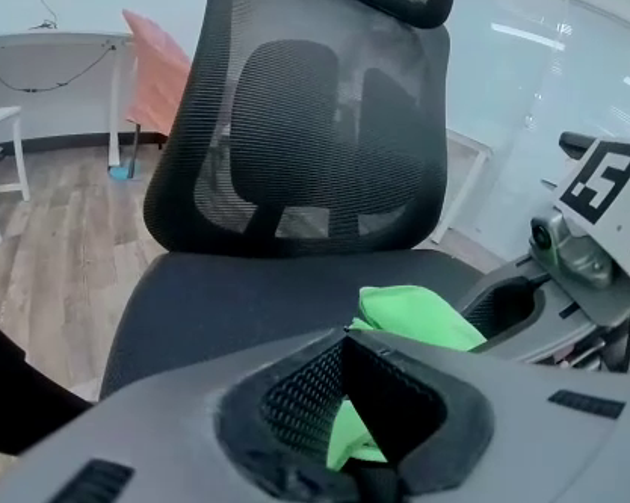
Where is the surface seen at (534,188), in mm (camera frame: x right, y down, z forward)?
(1784, -472, 1315)

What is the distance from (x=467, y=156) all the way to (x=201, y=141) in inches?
69.87

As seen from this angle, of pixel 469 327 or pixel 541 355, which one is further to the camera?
pixel 469 327

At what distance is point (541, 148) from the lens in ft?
3.868

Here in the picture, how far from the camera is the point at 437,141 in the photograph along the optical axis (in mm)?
355

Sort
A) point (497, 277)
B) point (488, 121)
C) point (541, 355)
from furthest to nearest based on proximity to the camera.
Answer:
point (488, 121) > point (497, 277) > point (541, 355)

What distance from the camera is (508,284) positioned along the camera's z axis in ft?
0.442

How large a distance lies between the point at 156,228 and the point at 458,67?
96.93 inches

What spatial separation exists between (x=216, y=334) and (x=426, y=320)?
0.161 meters

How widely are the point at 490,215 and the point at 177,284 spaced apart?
2217mm

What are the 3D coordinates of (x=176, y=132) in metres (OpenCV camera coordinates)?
(-0.151, -0.120, 0.206)

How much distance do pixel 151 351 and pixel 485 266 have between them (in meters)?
1.898

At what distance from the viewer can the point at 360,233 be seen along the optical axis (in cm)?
37.5

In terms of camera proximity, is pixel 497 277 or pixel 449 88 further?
pixel 449 88

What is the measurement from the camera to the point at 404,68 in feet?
1.015

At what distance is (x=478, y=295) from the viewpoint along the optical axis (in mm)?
151

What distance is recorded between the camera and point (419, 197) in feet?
1.244

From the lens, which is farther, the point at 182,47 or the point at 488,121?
the point at 488,121

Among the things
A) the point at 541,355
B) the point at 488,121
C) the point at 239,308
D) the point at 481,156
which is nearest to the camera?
the point at 541,355

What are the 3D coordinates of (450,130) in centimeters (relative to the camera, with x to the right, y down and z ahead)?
(87.0, -77.2, 117.8)

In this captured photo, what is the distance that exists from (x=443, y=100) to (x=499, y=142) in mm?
1769

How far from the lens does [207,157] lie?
234mm

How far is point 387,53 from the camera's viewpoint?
29.3 centimetres
